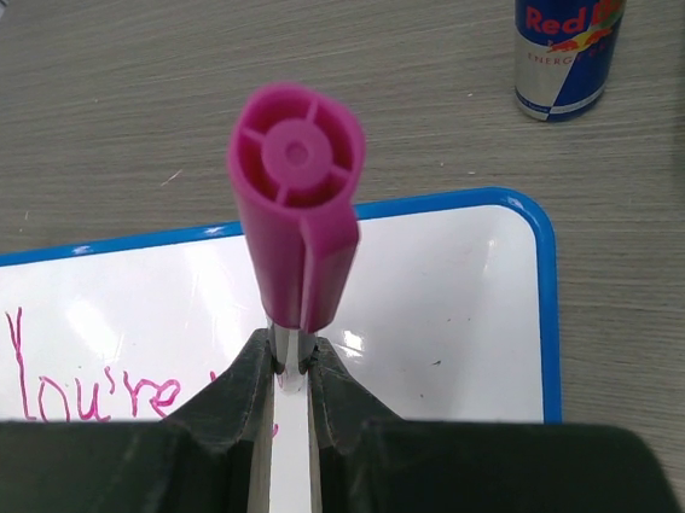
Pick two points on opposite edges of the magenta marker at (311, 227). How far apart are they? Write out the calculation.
True size: about 1.4 cm
Opposite edges: (243, 227), (356, 227)
Apparent size = 356 - 243 = 113 px
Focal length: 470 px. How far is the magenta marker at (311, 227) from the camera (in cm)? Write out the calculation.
Depth = focal length * true size / apparent size = 470 * 1.4 / 113 = 5.8 cm
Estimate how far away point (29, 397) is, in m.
0.24
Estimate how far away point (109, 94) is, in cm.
50.1
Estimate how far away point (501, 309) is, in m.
0.16
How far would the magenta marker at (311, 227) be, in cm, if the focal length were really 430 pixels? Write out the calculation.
Depth = focal length * true size / apparent size = 430 * 1.4 / 113 = 5.3 cm
